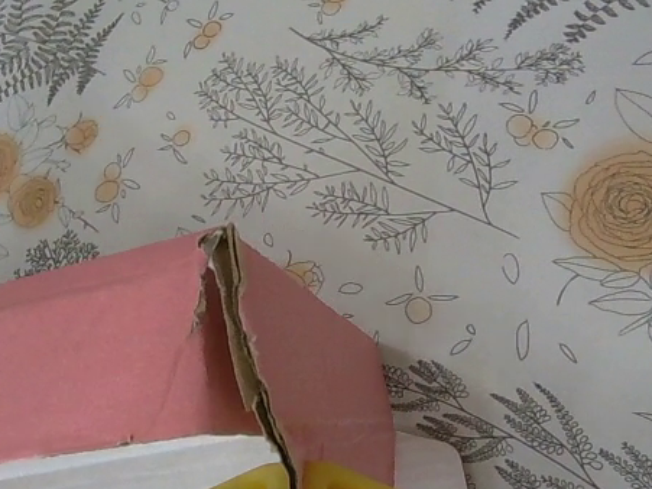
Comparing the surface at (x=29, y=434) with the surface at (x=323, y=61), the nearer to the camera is the surface at (x=29, y=434).
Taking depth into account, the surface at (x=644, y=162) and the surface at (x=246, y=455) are 16.8 cm apart.
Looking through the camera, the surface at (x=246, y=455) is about 19.3 cm away.
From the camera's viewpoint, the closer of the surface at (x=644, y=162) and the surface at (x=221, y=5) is the surface at (x=644, y=162).
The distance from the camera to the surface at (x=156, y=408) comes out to 6.7 cm.
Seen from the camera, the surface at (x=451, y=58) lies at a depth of 23.1 cm.
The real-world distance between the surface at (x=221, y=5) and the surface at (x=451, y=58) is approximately 11.8 cm.
